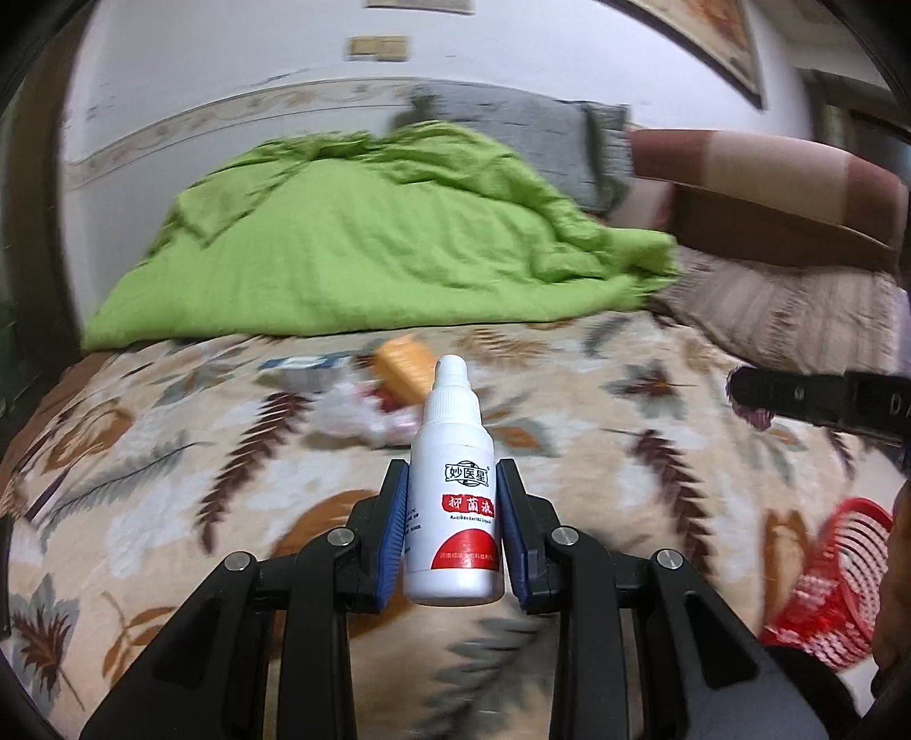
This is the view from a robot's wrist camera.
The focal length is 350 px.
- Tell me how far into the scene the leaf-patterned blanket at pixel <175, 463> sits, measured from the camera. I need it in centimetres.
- It's roughly 24.5 cm from the lens.
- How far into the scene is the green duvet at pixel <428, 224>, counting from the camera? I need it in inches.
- Around 25.0 in.
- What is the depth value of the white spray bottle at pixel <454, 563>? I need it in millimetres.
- It's about 84 mm away.
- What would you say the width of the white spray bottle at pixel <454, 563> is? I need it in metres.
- Something like 0.027 m.
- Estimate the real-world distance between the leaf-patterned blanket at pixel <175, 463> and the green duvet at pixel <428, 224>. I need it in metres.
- Best guess: 0.584 m.
